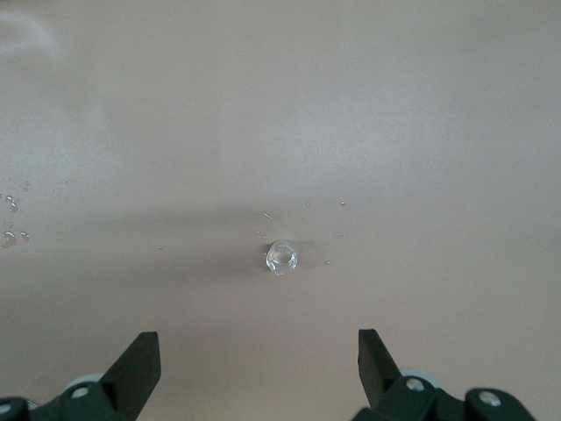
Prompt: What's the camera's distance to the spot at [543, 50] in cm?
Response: 58.1 centimetres

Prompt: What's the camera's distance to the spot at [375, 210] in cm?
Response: 61.5 centimetres

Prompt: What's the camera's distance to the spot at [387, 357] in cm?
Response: 13.2 centimetres

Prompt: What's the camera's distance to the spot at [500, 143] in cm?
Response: 59.9 centimetres

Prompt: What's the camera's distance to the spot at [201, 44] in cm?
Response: 58.4 centimetres

